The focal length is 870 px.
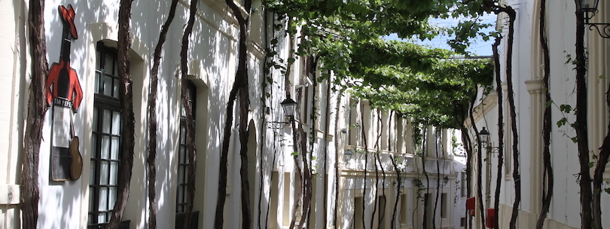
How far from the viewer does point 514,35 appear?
18.5m

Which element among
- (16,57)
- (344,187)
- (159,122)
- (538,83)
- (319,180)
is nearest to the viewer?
(16,57)

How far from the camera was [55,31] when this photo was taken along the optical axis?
769 centimetres

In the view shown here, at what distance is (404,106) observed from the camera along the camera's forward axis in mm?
37983

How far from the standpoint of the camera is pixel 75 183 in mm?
8206

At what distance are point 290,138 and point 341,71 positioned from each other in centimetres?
217

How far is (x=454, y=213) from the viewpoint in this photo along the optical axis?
50099 millimetres

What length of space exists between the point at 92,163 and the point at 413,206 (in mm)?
34498

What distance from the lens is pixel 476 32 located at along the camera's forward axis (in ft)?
58.2

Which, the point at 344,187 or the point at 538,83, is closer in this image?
the point at 538,83

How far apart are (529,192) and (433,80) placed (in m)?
10.3

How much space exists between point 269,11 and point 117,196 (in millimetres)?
9565

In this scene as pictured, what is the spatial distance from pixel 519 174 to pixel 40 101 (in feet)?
36.1

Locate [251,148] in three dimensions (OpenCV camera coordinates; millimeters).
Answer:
(-1015, 650, 16787)

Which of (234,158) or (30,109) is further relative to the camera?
(234,158)

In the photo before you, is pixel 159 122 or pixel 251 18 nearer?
pixel 159 122

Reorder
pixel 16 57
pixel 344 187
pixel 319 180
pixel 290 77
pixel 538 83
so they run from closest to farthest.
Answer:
pixel 16 57 < pixel 538 83 < pixel 290 77 < pixel 319 180 < pixel 344 187

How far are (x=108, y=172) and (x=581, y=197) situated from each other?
16.5 feet

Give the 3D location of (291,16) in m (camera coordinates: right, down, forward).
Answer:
(-0.25, -1.86, 16.75)

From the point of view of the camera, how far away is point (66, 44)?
312 inches

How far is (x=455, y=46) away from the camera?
18.0 metres

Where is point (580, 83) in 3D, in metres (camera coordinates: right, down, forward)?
(3.05, -0.34, 9.47)

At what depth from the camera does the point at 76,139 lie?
26.7 feet
